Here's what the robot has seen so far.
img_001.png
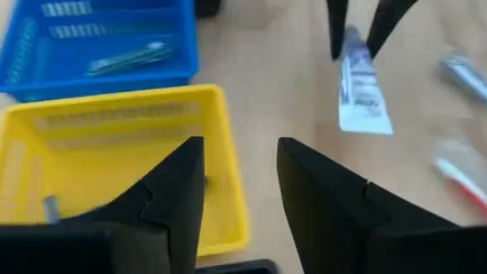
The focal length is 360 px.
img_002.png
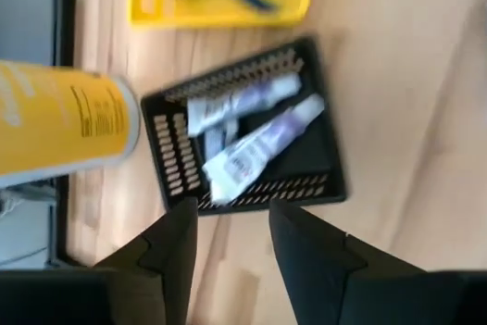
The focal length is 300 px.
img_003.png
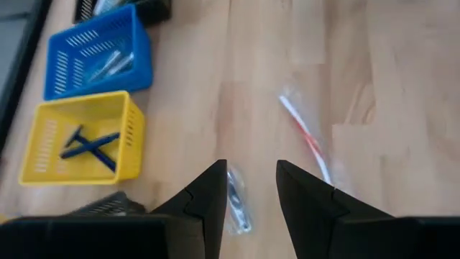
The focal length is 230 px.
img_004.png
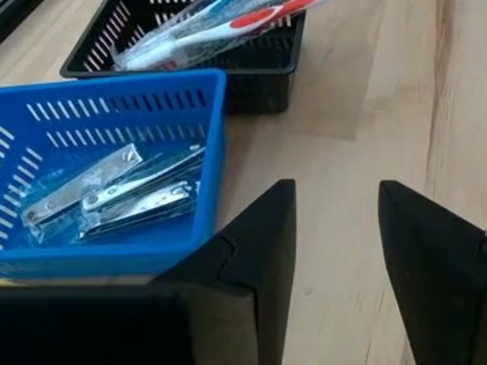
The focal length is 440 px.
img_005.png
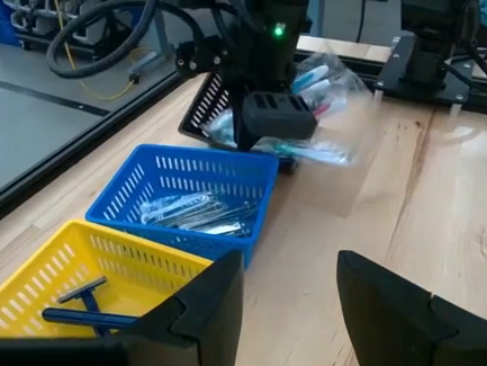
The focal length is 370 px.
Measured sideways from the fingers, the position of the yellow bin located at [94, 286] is 15.1 cm left.
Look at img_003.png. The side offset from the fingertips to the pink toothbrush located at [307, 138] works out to 7.8 cm right.
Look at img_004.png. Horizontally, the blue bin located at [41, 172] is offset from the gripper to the left.
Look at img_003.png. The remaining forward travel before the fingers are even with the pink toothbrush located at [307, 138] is 15.6 cm.
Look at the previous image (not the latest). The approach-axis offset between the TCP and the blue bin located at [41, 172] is 16.7 cm.
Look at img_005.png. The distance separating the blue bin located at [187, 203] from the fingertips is 27.8 cm.
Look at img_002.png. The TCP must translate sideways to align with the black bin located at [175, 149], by 4.2 cm left.
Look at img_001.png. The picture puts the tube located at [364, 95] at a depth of 27.0 cm.
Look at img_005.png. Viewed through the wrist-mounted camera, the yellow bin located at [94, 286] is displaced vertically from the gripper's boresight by 11.5 cm down.
